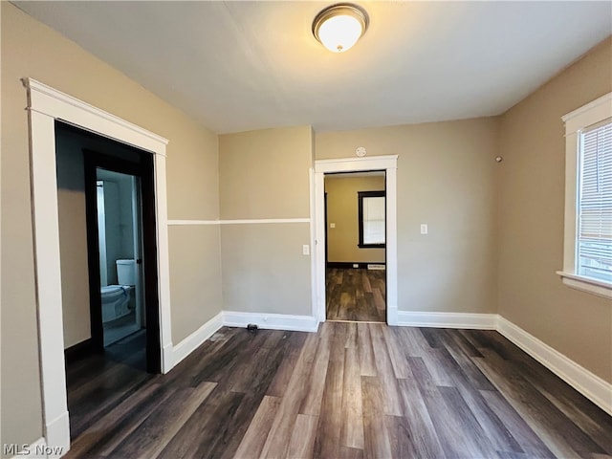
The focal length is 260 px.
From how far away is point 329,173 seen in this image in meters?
3.55

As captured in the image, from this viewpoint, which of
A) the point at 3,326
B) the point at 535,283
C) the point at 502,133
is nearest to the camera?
the point at 3,326

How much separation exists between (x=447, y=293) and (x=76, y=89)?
3.99 m

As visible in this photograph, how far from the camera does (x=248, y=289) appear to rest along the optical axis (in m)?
3.38

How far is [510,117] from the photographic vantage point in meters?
2.84

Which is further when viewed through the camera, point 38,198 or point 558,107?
point 558,107

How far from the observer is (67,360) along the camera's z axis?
2527 millimetres

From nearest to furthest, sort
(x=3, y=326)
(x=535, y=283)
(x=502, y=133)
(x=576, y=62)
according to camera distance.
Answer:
(x=3, y=326)
(x=576, y=62)
(x=535, y=283)
(x=502, y=133)

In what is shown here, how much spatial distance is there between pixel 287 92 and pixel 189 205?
1553 millimetres

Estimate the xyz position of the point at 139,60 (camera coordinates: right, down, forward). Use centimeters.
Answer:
(-119, -120, 182)

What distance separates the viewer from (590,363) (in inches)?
74.4

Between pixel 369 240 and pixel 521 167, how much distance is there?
4.65m

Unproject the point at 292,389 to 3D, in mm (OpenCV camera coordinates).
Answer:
(-113, 1304, 2084)

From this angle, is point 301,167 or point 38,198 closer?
point 38,198

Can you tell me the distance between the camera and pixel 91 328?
109 inches

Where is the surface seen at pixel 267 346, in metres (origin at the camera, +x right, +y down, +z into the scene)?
(-0.43, 1.30, 2.83)

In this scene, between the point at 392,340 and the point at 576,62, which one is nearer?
the point at 576,62

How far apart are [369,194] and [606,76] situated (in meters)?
5.29

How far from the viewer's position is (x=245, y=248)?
337 centimetres

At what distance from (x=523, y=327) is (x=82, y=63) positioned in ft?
14.4

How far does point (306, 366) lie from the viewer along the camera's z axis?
95.5 inches

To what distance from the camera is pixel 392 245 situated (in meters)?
3.32

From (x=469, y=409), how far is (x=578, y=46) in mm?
2655
